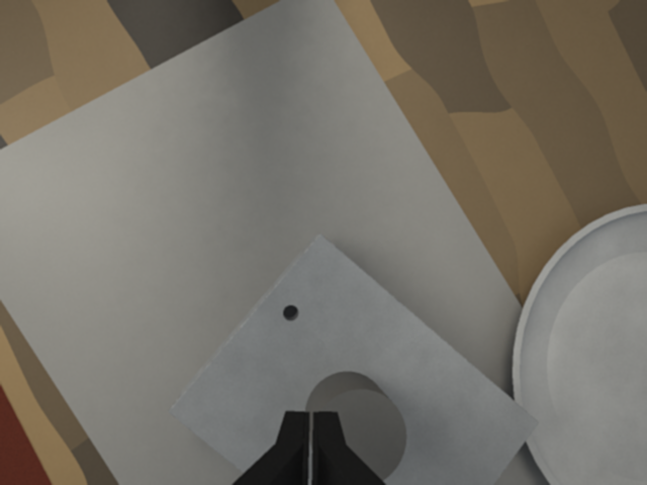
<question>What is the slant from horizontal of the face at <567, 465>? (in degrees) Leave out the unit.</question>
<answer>22</answer>
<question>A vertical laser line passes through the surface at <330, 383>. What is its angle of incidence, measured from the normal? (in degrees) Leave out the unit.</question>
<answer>90</answer>
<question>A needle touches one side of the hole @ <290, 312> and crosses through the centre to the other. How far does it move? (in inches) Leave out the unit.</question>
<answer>0.3</answer>
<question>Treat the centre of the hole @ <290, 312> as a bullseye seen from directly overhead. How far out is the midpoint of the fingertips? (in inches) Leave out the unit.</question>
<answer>1.5</answer>
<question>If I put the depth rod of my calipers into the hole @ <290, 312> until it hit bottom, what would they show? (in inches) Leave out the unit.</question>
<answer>0.5</answer>
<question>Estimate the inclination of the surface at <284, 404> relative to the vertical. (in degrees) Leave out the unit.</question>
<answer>90</answer>
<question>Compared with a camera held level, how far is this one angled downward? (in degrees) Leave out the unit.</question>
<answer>82</answer>
